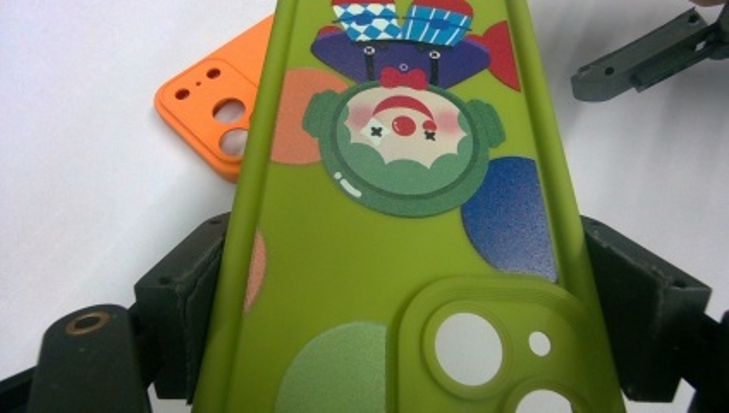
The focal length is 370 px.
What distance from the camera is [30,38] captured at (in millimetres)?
223

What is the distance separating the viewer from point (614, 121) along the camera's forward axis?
221 millimetres

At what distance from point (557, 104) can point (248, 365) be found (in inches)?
9.02

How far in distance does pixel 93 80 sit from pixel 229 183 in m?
0.108

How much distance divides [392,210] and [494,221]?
20mm

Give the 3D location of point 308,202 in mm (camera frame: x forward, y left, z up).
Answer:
(72, 11, 1)

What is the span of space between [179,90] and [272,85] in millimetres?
141

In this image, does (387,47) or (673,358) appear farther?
(387,47)

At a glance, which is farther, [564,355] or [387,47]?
[387,47]

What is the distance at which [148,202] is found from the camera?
184 millimetres

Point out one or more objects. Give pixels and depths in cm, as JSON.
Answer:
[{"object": "green case", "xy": [385, 258], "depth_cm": 6.8}]

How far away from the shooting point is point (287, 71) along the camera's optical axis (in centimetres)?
8.7

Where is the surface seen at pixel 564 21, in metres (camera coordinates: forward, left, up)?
(0.251, -0.136, 0.126)

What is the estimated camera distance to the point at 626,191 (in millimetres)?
202

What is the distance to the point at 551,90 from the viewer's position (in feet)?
0.746

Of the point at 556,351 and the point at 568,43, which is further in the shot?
the point at 568,43

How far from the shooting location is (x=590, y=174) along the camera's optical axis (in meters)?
0.205

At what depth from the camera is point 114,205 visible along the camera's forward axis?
7.17 inches
